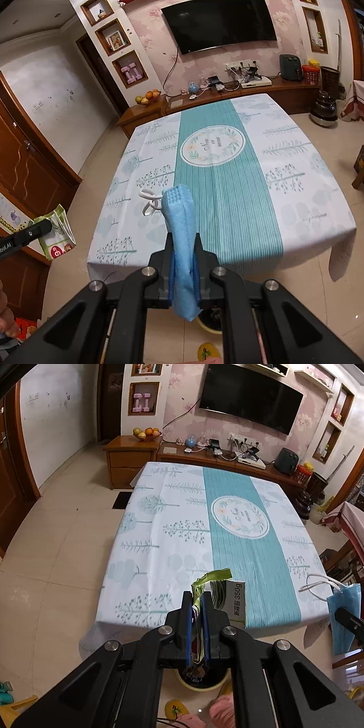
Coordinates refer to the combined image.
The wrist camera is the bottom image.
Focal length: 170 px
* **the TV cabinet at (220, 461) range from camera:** 1528 mm
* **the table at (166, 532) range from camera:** 449 mm
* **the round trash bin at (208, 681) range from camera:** 639 mm
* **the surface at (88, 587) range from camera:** 982 mm
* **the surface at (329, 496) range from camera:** 1672 mm
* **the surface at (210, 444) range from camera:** 1573 mm
